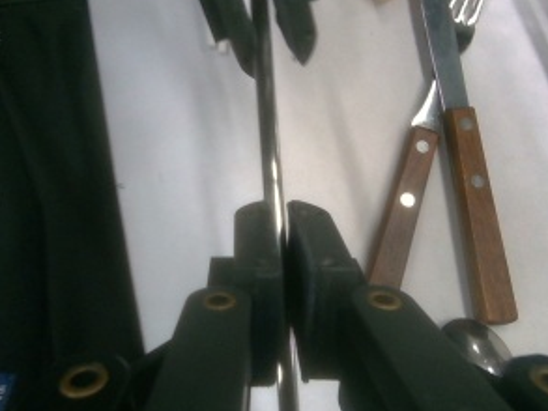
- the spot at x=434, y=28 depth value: 207 mm
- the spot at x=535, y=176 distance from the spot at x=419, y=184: 59 mm
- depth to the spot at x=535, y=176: 200 mm
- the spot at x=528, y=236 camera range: 194 mm
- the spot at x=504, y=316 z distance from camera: 175 mm
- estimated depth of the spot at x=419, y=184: 187 mm
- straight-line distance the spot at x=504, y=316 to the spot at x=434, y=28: 138 mm
